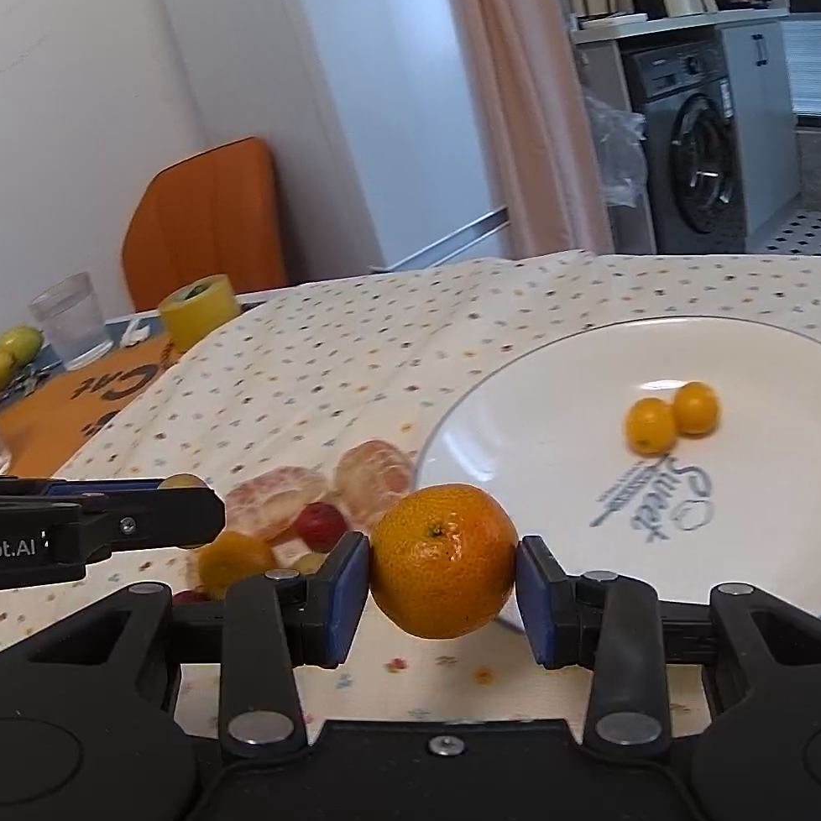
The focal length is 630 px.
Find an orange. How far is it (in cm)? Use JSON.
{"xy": [444, 546], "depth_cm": 13.4}
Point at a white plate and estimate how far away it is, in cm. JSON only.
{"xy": [794, 500], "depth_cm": 22.9}
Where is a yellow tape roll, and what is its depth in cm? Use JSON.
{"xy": [201, 306], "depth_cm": 57.9}
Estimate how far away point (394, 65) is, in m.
1.001
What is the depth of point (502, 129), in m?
1.173
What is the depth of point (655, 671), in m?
0.067
